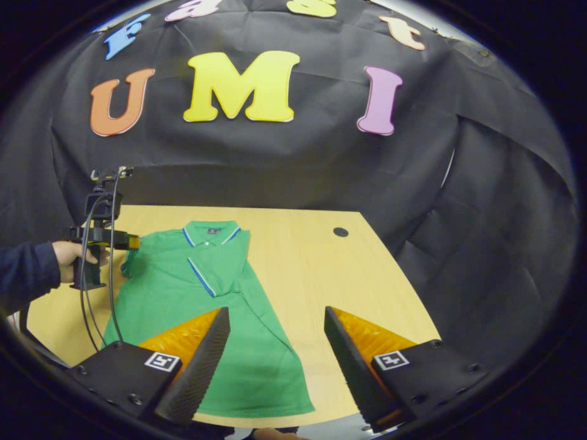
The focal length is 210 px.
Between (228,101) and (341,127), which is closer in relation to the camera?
(228,101)

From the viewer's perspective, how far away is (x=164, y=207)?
67.6cm

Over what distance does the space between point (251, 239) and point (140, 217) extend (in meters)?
0.45

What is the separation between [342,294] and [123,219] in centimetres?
79.4

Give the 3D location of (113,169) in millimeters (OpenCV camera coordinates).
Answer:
(-676, -229, 511)

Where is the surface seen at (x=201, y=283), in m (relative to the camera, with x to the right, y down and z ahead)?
(-0.209, 0.166, 0.409)

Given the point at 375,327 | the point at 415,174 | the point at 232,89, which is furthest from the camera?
the point at 415,174

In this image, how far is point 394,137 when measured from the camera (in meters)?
0.60

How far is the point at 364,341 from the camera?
89 millimetres

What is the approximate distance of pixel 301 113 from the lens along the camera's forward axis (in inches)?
21.37

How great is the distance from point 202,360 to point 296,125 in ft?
2.13

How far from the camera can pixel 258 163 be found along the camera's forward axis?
0.63 meters

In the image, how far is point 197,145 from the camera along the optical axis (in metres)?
0.56

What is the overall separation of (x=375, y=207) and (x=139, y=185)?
0.95 meters

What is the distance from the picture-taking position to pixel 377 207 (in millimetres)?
789

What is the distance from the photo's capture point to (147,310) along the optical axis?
0.30m

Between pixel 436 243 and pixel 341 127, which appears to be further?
pixel 436 243

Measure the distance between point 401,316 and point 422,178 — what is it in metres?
0.62

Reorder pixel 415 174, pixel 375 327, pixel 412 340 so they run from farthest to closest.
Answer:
pixel 415 174 > pixel 412 340 > pixel 375 327

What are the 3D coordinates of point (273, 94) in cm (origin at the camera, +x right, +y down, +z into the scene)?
(-5.0, -43.1, 49.6)

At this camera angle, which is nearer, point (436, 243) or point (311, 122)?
point (311, 122)

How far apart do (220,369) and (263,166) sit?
63.8cm

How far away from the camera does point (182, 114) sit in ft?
1.59
